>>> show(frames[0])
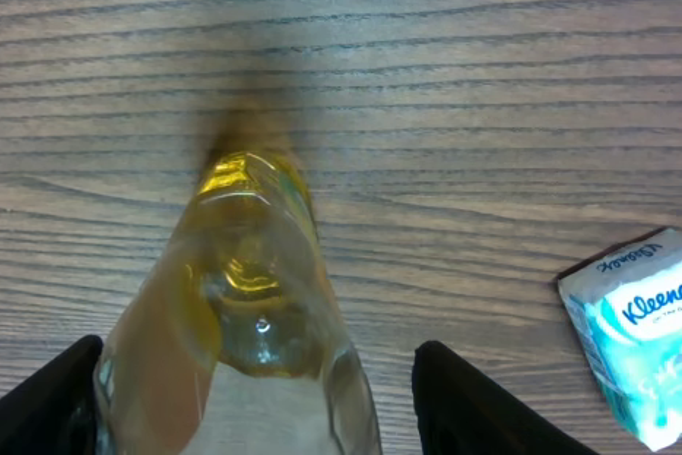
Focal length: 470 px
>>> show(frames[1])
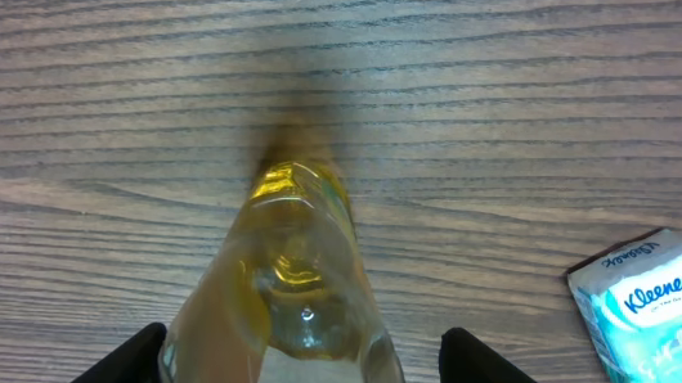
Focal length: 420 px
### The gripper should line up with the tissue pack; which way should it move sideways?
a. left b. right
b. right

